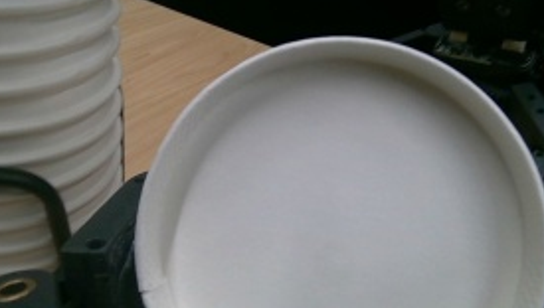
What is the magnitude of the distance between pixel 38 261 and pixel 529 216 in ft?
0.56

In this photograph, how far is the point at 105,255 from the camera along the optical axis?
68mm

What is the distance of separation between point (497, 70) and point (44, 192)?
19.4 centimetres

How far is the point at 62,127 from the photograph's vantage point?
0.477ft

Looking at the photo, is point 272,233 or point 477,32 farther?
point 477,32

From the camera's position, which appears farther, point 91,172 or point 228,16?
point 228,16

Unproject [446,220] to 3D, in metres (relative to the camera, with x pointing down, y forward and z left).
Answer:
(0.012, 0.074, -0.031)

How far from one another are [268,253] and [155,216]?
2.1 centimetres

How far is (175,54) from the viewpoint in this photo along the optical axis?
20.20 inches

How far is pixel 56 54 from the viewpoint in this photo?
132 millimetres

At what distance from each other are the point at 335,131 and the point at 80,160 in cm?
11.5

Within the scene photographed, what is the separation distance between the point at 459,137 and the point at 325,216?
0.091 ft

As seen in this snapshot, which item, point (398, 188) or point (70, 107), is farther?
point (70, 107)

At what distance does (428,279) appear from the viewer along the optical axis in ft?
0.24

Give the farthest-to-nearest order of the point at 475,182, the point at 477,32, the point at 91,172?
the point at 477,32, the point at 91,172, the point at 475,182

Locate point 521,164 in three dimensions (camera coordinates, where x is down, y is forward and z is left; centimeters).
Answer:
(0.2, 6.8, -4.1)

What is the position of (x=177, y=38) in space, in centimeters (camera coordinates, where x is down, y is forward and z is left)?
(-14.6, 55.1, 12.0)

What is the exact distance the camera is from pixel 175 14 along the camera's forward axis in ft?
2.02

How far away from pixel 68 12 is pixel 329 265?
11.0 centimetres

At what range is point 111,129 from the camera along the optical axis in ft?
0.58

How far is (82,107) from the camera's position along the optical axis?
0.486ft

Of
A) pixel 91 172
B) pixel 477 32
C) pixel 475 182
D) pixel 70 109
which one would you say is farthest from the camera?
pixel 477 32

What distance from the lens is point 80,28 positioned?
5.36 inches
